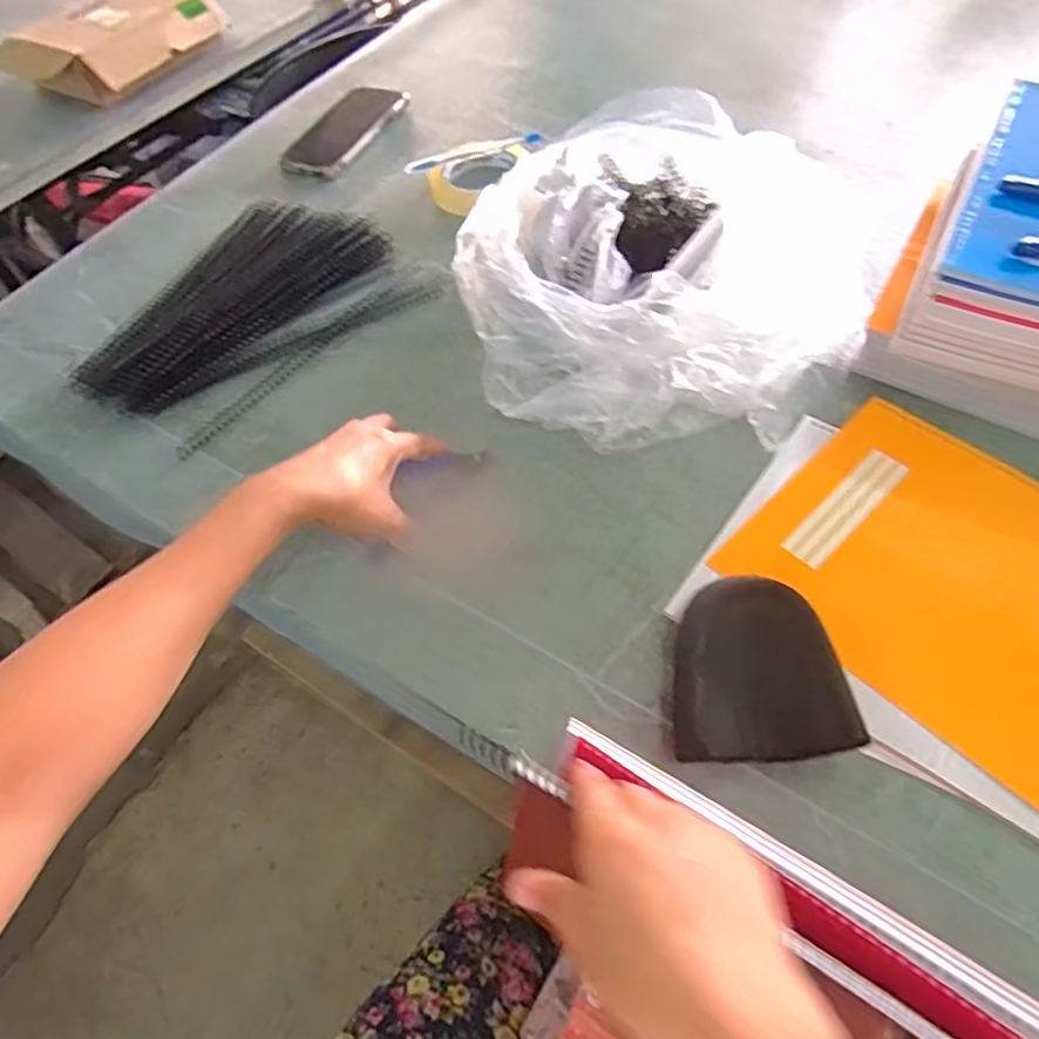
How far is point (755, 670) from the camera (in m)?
0.375
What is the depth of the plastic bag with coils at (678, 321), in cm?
57.0
